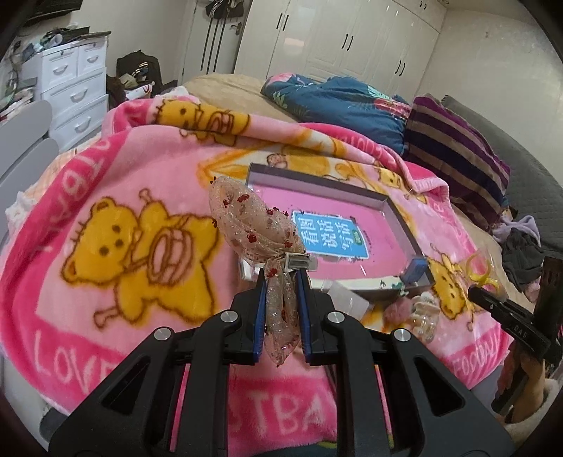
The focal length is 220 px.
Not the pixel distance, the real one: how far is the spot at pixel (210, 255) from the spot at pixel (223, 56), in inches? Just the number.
126.5

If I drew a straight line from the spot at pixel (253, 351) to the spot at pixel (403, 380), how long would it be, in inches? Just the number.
1.9

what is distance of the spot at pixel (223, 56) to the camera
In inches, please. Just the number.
89.8

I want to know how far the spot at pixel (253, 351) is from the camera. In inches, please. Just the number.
2.5

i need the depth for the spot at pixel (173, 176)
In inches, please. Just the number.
13.1

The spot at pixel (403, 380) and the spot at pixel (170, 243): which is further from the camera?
spot at pixel (170, 243)

